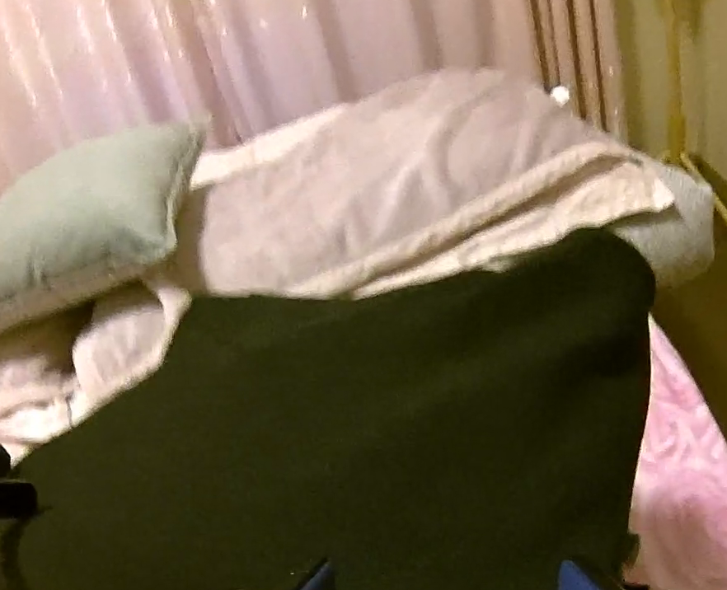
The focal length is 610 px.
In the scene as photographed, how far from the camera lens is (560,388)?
21.7 cm

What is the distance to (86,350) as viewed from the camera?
0.682 m

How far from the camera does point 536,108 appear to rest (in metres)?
0.761

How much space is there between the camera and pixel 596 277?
0.815 feet

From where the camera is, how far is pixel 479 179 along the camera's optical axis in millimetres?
682

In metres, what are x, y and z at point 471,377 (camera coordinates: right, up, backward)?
(0.040, -0.031, -0.229)

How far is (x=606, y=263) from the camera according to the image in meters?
0.252

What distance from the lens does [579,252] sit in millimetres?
259

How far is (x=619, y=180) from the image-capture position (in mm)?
630

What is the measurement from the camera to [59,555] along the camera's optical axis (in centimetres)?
22.7

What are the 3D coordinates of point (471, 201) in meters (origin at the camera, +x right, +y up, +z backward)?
(0.114, 0.103, -0.665)
